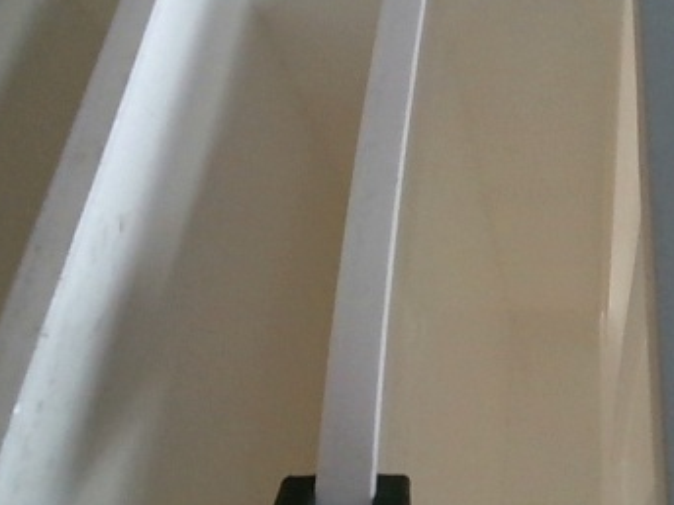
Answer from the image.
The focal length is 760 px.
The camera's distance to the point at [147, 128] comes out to 201 millimeters.
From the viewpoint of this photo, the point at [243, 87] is 249 millimeters away.
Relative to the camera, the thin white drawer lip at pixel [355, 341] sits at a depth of 160 millimeters.
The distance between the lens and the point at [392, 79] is 192 millimeters.
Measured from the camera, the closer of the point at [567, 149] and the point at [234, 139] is the point at [234, 139].
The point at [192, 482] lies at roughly 211 millimeters from the camera.
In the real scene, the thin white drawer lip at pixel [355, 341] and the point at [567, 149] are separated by 165 millimeters, point to point.
